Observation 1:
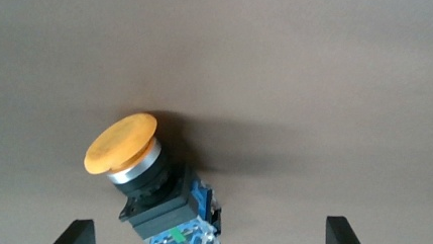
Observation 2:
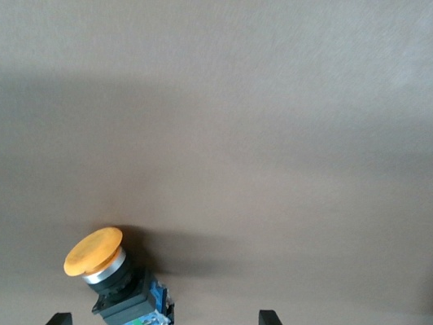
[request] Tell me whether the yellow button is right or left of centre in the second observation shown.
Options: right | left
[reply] left
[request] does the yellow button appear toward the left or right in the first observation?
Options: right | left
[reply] left
